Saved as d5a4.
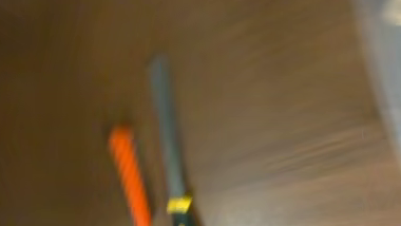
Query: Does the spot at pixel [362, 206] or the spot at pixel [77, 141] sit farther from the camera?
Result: The spot at pixel [77, 141].
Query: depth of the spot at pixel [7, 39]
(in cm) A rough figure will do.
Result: Approx. 42 cm.
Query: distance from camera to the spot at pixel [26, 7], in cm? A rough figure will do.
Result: Approx. 40 cm.
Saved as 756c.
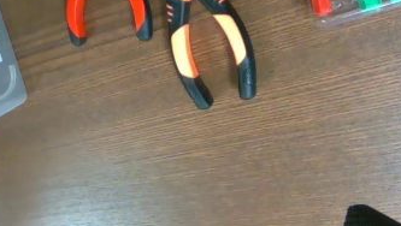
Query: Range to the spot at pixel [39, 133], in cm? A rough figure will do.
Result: Approx. 35 cm.
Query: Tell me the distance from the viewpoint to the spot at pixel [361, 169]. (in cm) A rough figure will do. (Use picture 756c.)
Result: Approx. 29 cm.
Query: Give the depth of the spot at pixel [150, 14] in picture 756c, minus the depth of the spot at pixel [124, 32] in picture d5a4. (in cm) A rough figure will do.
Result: -8 cm.
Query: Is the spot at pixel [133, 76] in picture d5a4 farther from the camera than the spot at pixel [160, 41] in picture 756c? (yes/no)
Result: Yes.
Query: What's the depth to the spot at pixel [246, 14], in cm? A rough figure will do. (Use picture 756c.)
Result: Approx. 27 cm.
